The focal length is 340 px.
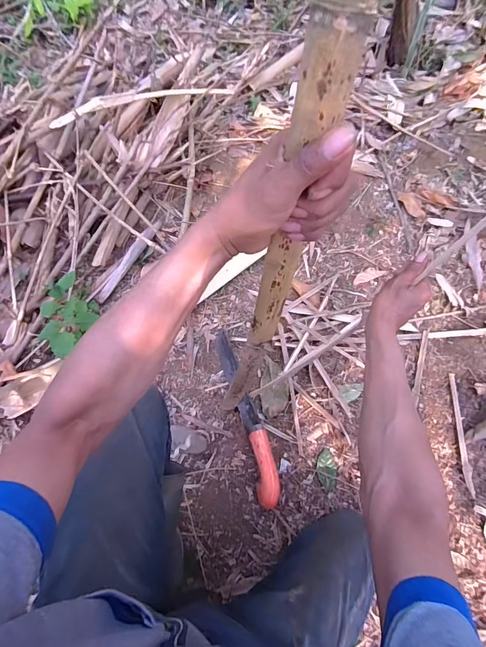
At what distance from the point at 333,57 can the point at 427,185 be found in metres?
1.035

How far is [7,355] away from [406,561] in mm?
911

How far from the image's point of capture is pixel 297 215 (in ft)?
0.774

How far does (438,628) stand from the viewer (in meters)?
0.233

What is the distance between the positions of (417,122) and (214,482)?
3.975 feet

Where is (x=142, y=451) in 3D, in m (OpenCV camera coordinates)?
(-0.132, 0.168, 0.452)

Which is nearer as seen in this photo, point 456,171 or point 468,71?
point 456,171

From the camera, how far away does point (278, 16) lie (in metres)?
1.334

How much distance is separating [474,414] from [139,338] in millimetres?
784

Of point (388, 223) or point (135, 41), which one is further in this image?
point (135, 41)

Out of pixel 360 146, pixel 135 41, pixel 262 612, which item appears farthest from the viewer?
pixel 135 41

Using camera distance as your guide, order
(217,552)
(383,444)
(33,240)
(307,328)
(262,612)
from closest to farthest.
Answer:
1. (383,444)
2. (262,612)
3. (217,552)
4. (307,328)
5. (33,240)

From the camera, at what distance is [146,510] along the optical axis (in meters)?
0.447

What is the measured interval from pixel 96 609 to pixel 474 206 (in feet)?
3.898

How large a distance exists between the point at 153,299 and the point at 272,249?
0.348 feet

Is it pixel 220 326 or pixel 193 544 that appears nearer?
pixel 193 544

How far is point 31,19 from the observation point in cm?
131.8

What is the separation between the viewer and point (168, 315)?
0.280 metres

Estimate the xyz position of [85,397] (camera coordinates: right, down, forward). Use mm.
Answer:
(-127, 60, 278)

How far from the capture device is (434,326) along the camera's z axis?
2.766 feet

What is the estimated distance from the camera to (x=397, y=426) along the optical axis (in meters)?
0.379

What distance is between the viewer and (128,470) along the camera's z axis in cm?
43.9

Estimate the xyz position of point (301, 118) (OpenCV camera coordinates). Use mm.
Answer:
(33, -116, 194)
